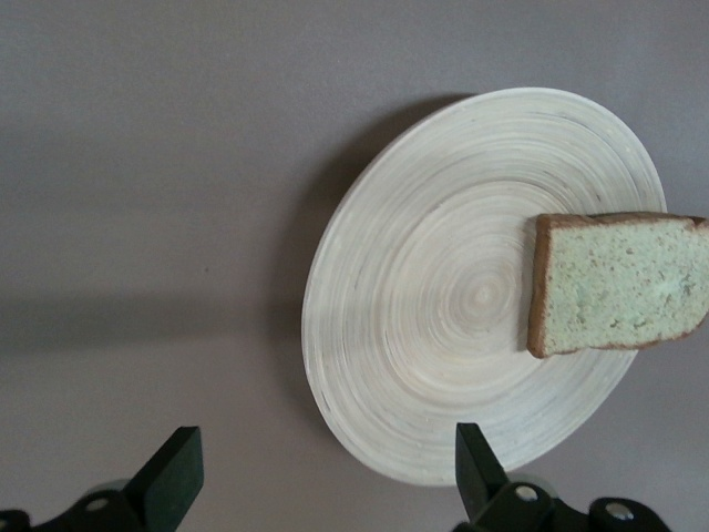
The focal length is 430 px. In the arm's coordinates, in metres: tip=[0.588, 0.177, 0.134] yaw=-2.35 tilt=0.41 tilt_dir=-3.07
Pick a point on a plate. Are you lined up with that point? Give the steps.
Plate: at (443, 300)
Spot straight below the gripper: (276, 295)
Gap right in the picture ≈ 0.122 m
Gap up in the picture ≈ -0.019 m
Picture right, in the arm's axes = (cos(yaw), sin(yaw)) = (cos(-2.35), sin(-2.35)) = (-0.703, -0.711)
Picture up, in the arm's axes = (-sin(yaw), cos(yaw)) = (0.711, -0.703)
Move = gap right · picture right + gap up · picture up = 0.122 · (-0.703, -0.711) + (-0.019) · (0.711, -0.703) = (-0.099, -0.073) m
New position = tip + move = (0.588, 0.177) + (-0.099, -0.073) = (0.489, 0.104) m
Distance to move = √((-0.099)² + (-0.073)²) = 0.123 m
Lined up (within 0.02 m)? 0.123 ≥ 0.02, so no
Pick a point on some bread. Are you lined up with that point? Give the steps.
Bread: at (615, 284)
Spot straight below the gripper: (276, 295)
Gap right in the picture ≈ 0.250 m
Gap up in the picture ≈ -0.011 m (measured in the arm's xy plane; from this camera angle, the point appears above the landing spot)
Picture right, in the arm's axes = (cos(yaw), sin(yaw)) = (cos(-2.35), sin(-2.35)) = (-0.703, -0.711)
Picture up, in the arm's axes = (-sin(yaw), cos(yaw)) = (0.711, -0.703)
Move = gap right · picture right + gap up · picture up = 0.250 · (-0.703, -0.711) + (-0.011) · (0.711, -0.703) = (-0.184, -0.170) m
New position = tip + move = (0.588, 0.177) + (-0.184, -0.170) = (0.404, 0.007) m
Distance to move = √((-0.184)² + (-0.170)²) = 0.251 m
Lined up (within 0.02 m)? 0.251 ≥ 0.02, so no
